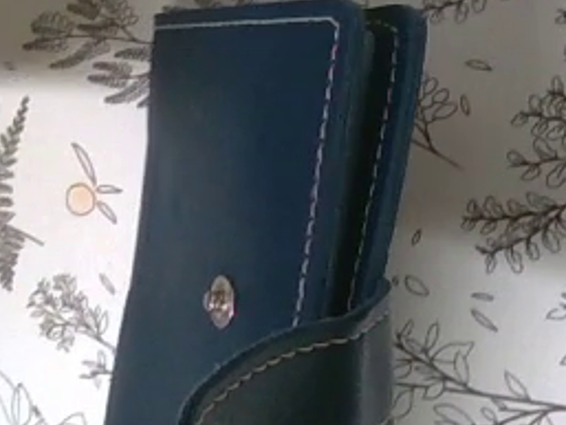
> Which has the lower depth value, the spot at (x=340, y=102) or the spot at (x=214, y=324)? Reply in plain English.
That's the spot at (x=340, y=102).
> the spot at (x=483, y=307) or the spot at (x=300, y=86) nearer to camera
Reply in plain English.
The spot at (x=300, y=86), it seems.
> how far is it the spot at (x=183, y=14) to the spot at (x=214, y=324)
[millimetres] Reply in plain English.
Approximately 62mm.
